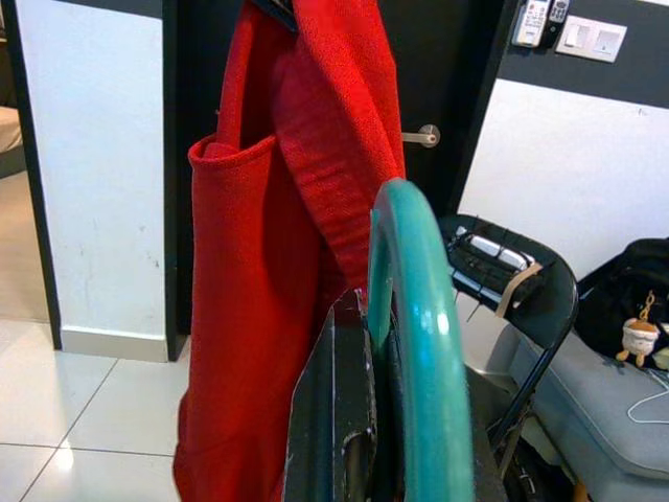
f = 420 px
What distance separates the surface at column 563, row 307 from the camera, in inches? 32.7
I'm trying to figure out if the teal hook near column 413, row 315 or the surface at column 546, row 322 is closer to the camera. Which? teal hook near column 413, row 315
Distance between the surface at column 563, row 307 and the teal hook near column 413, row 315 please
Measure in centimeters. 90.2
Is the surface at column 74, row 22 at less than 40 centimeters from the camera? no
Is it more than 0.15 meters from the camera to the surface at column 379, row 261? no
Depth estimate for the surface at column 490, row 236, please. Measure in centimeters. 93.4
